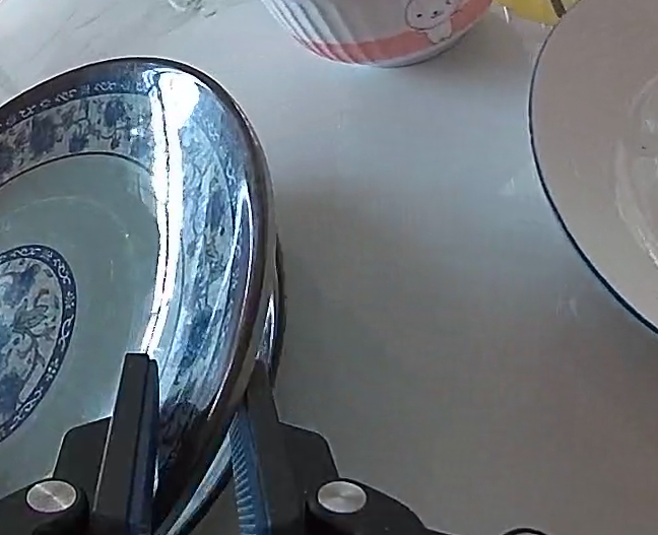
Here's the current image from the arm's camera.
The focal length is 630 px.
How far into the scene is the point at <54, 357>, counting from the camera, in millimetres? 166 mm
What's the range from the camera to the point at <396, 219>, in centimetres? 21.4 cm
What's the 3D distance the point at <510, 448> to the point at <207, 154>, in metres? 0.112 m
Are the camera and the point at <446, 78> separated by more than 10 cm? yes
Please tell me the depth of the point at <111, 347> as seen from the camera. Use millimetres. 160 mm
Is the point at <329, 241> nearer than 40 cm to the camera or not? yes
